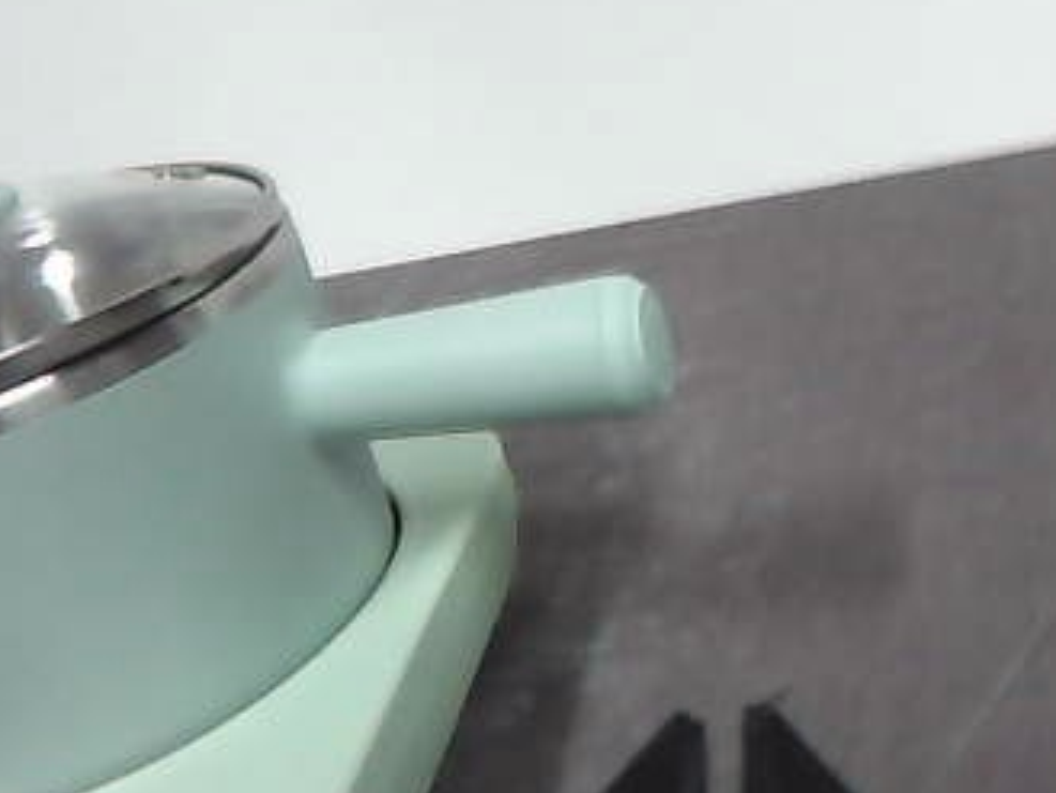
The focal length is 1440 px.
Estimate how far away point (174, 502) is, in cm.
29.9
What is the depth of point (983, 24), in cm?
69.7
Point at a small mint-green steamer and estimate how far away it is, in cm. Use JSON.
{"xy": [24, 489], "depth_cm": 27.9}
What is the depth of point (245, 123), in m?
0.761
